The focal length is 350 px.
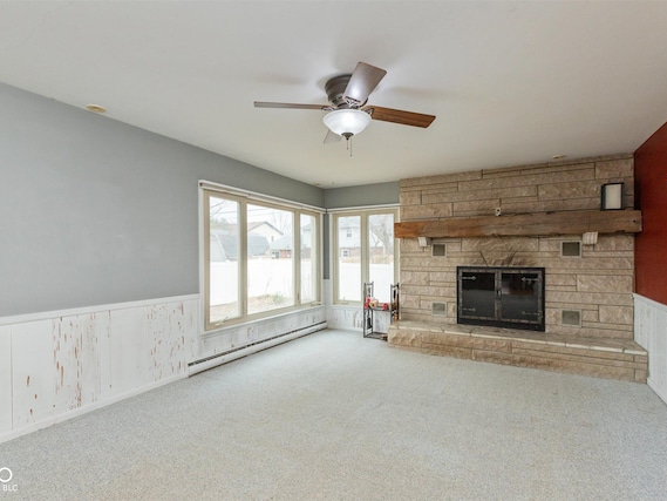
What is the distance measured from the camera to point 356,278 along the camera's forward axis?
5.94 meters

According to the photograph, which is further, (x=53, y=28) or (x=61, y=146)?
(x=61, y=146)

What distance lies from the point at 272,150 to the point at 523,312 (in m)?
3.74

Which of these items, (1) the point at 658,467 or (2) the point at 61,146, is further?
(2) the point at 61,146

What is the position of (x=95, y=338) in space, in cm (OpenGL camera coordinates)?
(-199, -74, -296)

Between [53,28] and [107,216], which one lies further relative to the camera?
[107,216]

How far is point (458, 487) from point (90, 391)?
9.47 feet

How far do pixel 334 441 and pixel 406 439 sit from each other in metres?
0.51

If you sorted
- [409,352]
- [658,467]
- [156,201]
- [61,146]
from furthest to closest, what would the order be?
[409,352] → [156,201] → [61,146] → [658,467]

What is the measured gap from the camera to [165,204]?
3.54 m

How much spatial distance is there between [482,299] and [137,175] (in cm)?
436

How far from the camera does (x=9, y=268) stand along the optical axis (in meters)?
2.48

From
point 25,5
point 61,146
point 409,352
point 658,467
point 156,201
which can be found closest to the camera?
point 25,5

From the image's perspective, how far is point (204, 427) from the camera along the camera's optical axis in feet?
8.72

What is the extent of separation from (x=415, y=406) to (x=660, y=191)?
302cm

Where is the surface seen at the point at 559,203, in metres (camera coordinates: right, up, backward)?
(2.86, 0.59, -4.39)

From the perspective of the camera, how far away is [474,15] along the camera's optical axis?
1696 mm

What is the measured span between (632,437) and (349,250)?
421 cm

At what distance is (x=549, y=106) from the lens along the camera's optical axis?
2.74 meters

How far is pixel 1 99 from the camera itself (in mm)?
2437

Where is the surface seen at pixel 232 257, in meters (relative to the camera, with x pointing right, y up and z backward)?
(-1.24, -0.09, -4.36)

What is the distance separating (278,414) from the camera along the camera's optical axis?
9.39ft

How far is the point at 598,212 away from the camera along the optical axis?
393cm
